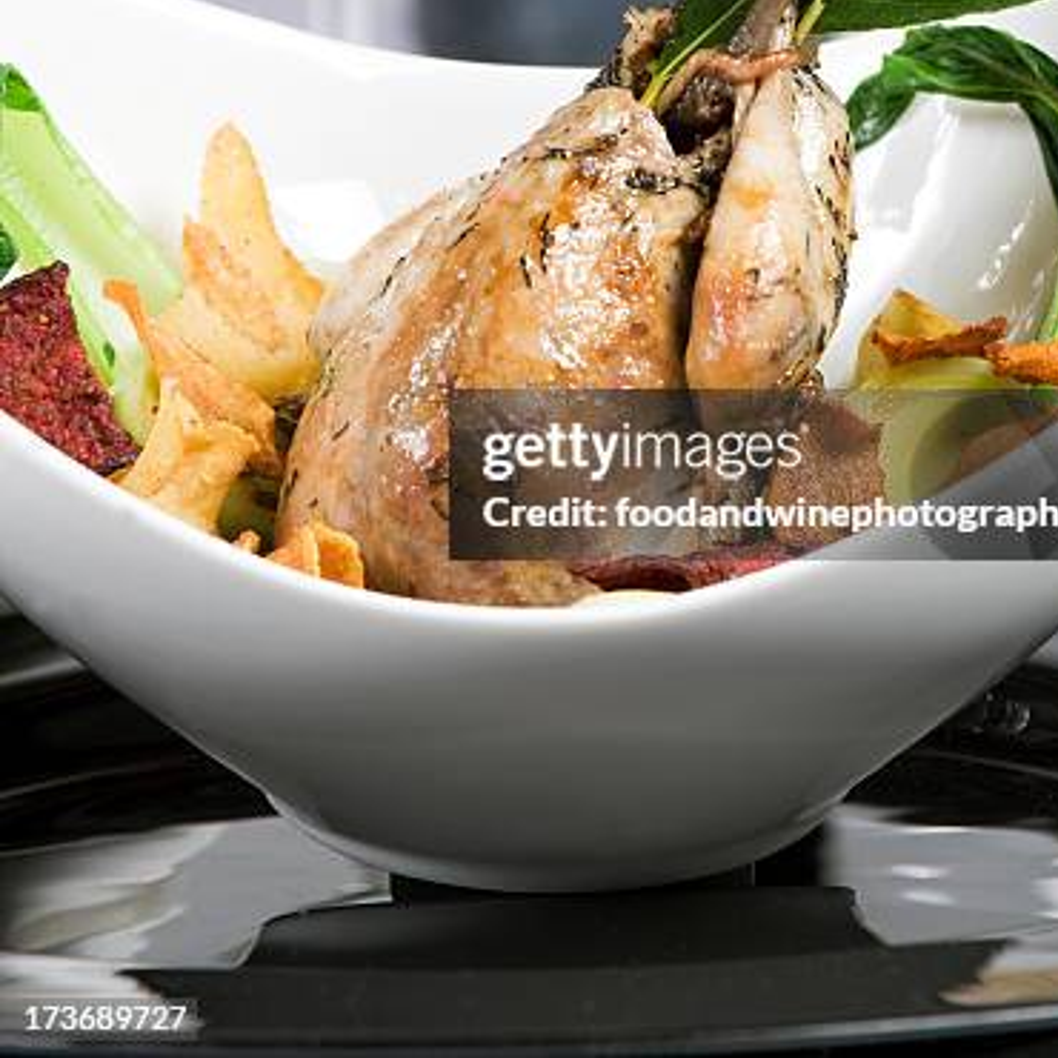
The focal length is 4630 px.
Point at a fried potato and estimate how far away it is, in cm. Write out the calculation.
Position in the image: (244, 281)
Endpoints: (215, 135), (270, 401)
Span in pixels = sqrt((270 - 215)^2 + (401 - 135)^2) = 272 px
Actual span ≈ 3.7 cm
Depth = focal length * actual span / span in pixels = 4630 * 3.7 / 272 = 63.0 cm
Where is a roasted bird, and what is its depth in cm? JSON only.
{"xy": [607, 250], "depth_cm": 55.7}
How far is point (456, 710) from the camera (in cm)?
50.8
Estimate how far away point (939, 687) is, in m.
0.528
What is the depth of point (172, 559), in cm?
50.7
